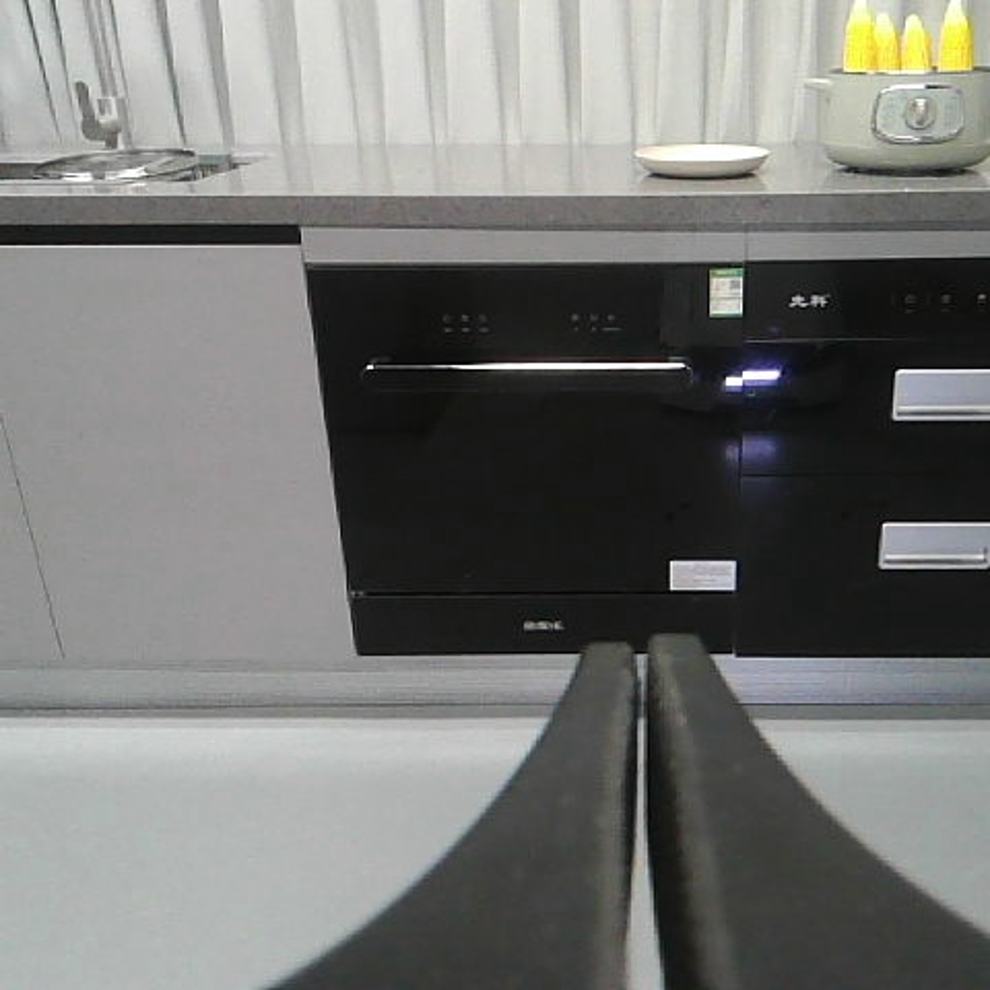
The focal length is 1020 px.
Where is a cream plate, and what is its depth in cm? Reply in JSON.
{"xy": [702, 157], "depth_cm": 152.3}
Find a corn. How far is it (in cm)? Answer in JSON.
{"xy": [908, 38], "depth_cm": 151.6}
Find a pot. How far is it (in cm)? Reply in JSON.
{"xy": [912, 122], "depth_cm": 135.4}
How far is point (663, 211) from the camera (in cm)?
130.8
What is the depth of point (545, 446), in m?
1.442
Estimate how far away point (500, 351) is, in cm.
139.2
